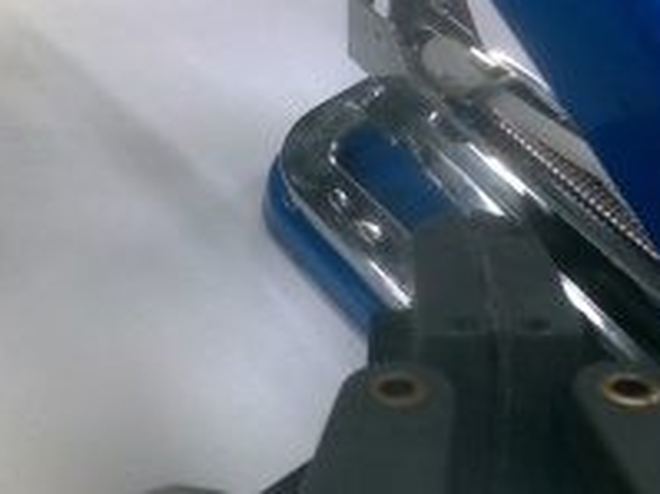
(1) How distant is the chrome rail located at (482, 137) from pixel (190, 435)? Tell me briefly.
Solution: The distance from pixel (190, 435) to the chrome rail located at (482, 137) is 6.5 centimetres.
(2) Is pixel (174, 54) nearer to the camera than pixel (326, 187), or the other way round? Tell me briefly.
Solution: Of pixel (326, 187) and pixel (174, 54), the one in front from the camera's view is pixel (326, 187).
(3) From where this photo was taken, how far away is the chrome rail located at (482, 137)? Tell me briefly.
Solution: The camera sees the chrome rail located at (482, 137) at a depth of 10.4 centimetres.
(4) Estimate the camera's range to pixel (111, 306). Tell me briefly.
Solution: The camera is separated from pixel (111, 306) by 13.1 centimetres.
(5) What depth would a depth sensor at the camera report for pixel (190, 435)? Tell me briefly.
Solution: Pixel (190, 435) has a depth from the camera of 11.7 centimetres.
(6) I'm trying to tell which is farther from the camera, pixel (293, 97) or pixel (243, 392). Tell me briefly.
Solution: Of pixel (293, 97) and pixel (243, 392), the more distant from the viewpoint is pixel (293, 97).
(7) Pixel (34, 154) — depth? Tell me briefly.
Solution: Pixel (34, 154) is at a depth of 15.4 centimetres.
